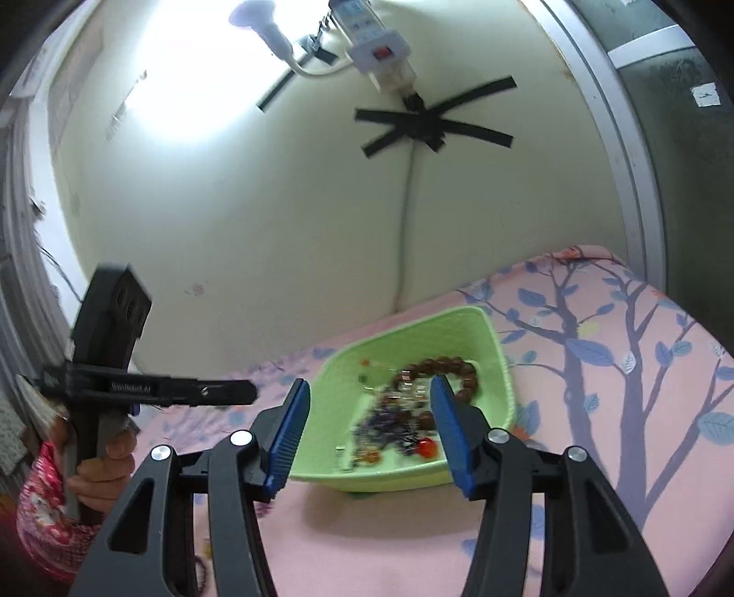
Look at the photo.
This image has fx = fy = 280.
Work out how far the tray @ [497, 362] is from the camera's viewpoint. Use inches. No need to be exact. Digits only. 7
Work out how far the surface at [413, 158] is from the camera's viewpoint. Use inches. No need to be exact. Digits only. 13
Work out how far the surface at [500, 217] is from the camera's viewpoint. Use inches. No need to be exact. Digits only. 13
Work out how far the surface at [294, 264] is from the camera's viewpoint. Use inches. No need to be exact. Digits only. 17
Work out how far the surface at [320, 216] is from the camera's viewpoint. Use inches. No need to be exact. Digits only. 16
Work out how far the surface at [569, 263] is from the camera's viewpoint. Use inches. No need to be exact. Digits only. 13
